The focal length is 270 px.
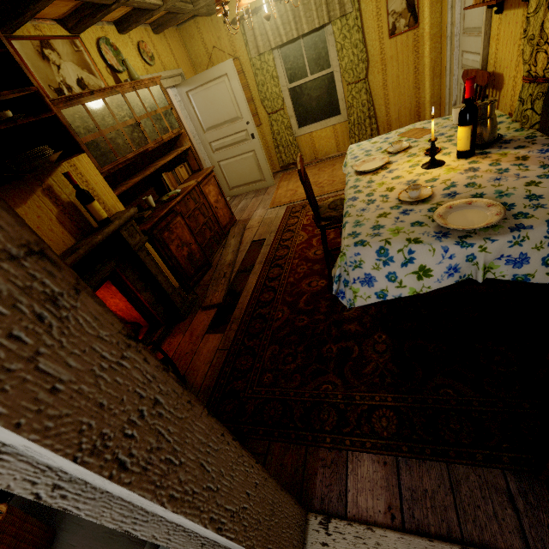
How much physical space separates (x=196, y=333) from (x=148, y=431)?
228 cm

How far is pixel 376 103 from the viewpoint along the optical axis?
16.2 feet

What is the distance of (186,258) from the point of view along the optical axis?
3.40 meters

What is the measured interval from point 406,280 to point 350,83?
185 inches

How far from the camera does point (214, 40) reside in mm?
4859

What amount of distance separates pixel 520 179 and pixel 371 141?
1.66 metres

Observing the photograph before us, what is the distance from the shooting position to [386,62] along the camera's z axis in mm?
4539

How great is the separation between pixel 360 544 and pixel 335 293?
47.2 inches

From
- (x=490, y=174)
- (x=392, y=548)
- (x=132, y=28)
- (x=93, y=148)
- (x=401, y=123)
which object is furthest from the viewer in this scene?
(x=401, y=123)

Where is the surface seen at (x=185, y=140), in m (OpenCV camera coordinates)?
(-1.30, -1.96, 4.00)

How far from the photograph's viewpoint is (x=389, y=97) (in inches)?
190

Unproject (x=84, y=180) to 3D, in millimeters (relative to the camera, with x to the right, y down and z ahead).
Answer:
(-1651, -816, 2385)

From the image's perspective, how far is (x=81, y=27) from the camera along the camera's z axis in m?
2.98

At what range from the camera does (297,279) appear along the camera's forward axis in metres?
2.91

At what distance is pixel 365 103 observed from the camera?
4.86 m

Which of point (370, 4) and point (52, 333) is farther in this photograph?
point (370, 4)

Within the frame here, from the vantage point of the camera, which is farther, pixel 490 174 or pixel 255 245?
pixel 255 245

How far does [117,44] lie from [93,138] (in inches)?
78.9

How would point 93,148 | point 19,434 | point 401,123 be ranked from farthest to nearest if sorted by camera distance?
point 401,123, point 93,148, point 19,434

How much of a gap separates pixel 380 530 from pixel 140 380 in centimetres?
138

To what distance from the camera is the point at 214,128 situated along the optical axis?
501 cm

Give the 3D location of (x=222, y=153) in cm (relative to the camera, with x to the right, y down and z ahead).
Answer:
(-99, -232, 525)

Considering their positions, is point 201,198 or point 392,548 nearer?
point 392,548
